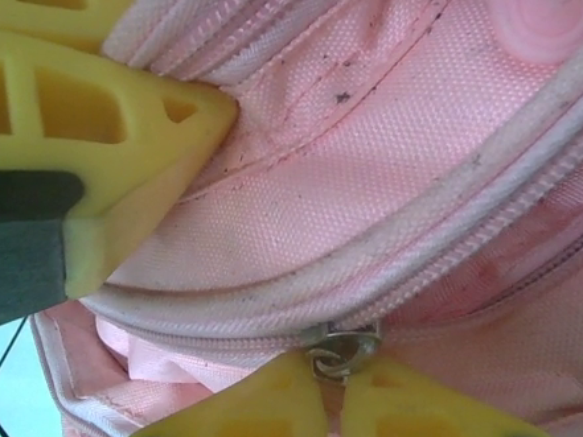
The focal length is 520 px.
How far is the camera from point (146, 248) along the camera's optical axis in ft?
0.31

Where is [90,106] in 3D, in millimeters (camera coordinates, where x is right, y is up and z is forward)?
(-26, 15, 69)

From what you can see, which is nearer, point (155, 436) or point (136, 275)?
point (155, 436)

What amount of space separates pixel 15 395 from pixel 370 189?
36.7cm

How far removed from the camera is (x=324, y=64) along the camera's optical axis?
7.4cm

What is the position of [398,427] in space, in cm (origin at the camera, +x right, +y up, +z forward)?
(1.4, -2.8, 7.0)

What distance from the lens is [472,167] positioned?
0.06 meters

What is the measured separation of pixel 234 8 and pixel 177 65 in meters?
0.01

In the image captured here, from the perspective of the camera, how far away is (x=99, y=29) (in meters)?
0.07

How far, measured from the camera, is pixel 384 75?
73mm

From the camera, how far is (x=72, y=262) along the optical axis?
68 millimetres

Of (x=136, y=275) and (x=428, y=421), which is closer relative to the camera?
(x=428, y=421)

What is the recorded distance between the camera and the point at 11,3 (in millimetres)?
66

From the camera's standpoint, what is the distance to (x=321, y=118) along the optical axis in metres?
0.08

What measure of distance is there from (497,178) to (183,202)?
49 millimetres

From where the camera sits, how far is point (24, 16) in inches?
2.59

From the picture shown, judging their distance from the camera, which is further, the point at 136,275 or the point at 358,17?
the point at 136,275

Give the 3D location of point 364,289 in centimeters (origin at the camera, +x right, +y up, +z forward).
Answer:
(1.0, -1.0, 7.1)

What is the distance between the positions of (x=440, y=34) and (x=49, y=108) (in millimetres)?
51

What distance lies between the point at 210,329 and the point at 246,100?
0.04 meters

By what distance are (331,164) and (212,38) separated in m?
0.02
